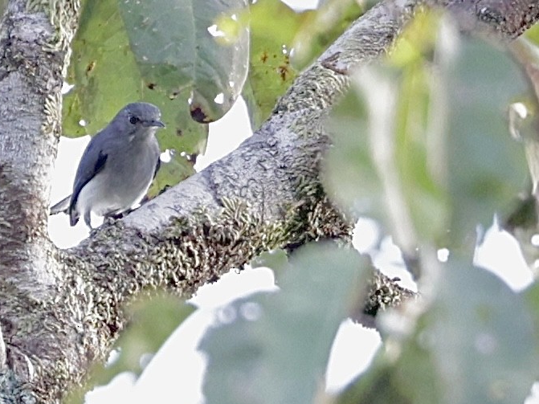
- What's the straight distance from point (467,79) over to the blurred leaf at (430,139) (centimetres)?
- Just about 3.4 centimetres.
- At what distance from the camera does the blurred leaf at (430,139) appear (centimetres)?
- Maybe 71.3 centimetres.
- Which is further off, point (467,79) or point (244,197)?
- Point (244,197), it's more distant.
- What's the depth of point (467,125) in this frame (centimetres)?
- It's roughly 71.0 centimetres from the lens.
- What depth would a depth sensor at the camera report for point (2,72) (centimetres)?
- Depth: 105.7 centimetres.
